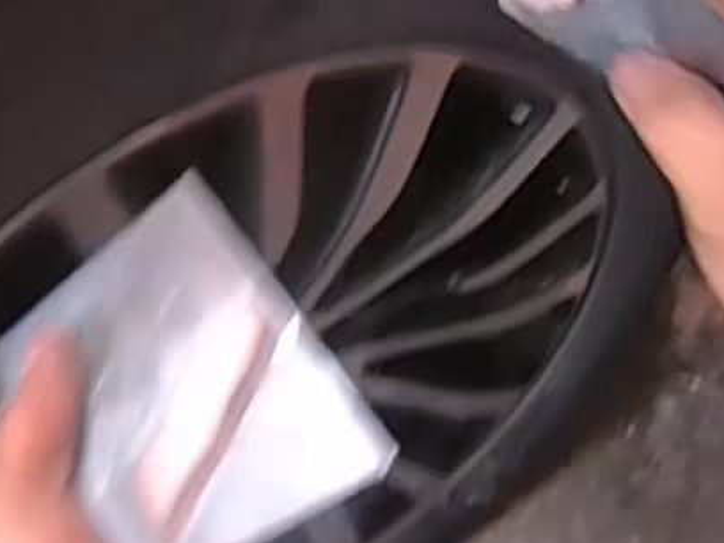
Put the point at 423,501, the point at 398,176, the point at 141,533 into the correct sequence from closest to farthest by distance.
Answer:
1. the point at 141,533
2. the point at 398,176
3. the point at 423,501

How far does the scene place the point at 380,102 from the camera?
0.517 meters

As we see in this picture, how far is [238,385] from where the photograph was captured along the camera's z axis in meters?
0.347

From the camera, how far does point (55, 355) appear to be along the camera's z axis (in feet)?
1.160

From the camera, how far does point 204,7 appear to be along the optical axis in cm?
39.9

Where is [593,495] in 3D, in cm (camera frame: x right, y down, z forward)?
(19.6, 19.0, 94.1)

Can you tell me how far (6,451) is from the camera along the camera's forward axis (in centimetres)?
33.0

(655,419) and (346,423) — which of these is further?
(655,419)

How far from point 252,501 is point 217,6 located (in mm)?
180

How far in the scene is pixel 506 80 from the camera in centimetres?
60.1

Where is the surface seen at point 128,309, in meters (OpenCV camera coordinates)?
(-0.079, 0.013, 0.370)

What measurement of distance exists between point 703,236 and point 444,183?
32.4 centimetres

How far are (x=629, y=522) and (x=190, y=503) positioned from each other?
2.199 ft

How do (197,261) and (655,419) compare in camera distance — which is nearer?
(197,261)

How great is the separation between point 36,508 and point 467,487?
1.844 ft

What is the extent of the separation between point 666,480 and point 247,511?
674 mm

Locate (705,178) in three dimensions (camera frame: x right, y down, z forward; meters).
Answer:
(0.093, -0.025, 0.296)

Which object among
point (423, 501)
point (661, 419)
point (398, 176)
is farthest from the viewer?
point (661, 419)

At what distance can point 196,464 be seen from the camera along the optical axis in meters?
0.340

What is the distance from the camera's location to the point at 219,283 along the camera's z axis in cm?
36.9

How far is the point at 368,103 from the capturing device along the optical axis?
516 mm

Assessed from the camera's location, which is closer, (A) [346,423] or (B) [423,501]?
(A) [346,423]

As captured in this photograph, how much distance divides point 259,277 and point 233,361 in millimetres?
32
